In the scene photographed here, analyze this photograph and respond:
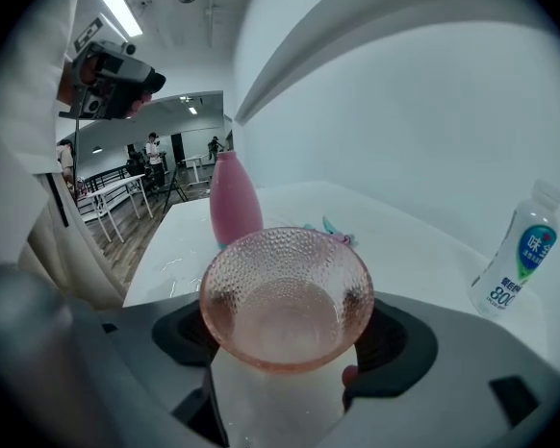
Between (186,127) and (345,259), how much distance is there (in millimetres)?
5743

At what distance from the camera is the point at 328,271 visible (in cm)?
9.6

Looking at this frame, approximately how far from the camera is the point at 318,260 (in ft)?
0.325

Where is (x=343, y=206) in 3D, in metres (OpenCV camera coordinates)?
(0.176, -0.050, 0.384)

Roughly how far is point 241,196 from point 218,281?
0.133 metres

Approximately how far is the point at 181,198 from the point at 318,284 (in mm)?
3383

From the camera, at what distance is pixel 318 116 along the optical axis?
64.0 centimetres

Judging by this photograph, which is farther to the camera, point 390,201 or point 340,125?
point 340,125

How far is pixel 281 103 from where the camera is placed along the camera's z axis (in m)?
0.986

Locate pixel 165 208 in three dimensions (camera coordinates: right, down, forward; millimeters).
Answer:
(-2301, -303, 2528)

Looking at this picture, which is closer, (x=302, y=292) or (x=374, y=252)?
(x=302, y=292)

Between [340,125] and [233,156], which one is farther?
[340,125]

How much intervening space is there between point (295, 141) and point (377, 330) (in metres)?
1.067

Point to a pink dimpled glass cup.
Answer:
(286, 297)

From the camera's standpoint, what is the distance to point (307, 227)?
0.967ft

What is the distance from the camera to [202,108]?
362.4 cm

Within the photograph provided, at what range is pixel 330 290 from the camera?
9.5 centimetres

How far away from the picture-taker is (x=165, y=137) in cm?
362.3
